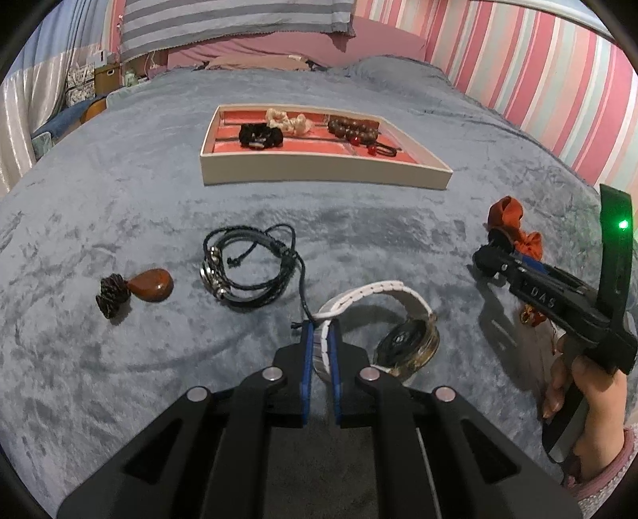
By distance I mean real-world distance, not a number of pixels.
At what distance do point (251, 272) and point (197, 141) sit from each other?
0.265m

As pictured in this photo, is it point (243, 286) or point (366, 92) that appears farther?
point (366, 92)

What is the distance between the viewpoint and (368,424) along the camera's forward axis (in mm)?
65

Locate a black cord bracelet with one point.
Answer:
(247, 268)

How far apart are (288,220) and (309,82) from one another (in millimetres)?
939

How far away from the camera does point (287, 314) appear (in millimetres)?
148

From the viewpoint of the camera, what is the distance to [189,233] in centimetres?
17.9

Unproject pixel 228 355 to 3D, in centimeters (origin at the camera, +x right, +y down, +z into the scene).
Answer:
(-5.2, 5.3, 12.4)

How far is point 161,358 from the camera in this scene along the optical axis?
0.369 ft

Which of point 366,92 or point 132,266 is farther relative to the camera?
point 366,92

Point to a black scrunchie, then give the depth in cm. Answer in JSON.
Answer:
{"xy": [261, 134], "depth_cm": 30.6}

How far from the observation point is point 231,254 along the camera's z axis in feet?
0.561

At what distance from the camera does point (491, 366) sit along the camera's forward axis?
148 mm

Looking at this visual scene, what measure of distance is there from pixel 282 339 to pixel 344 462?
0.262 feet

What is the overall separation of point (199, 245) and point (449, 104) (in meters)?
0.921

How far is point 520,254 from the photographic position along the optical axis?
18.9 centimetres

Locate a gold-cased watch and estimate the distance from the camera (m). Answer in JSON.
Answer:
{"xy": [409, 343], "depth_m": 0.122}

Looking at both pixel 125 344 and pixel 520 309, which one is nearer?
pixel 125 344

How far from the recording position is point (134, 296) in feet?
0.438

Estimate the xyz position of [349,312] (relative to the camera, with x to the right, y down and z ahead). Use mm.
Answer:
(19, 33, 158)

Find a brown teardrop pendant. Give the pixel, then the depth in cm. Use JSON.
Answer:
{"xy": [154, 284], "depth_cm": 13.8}
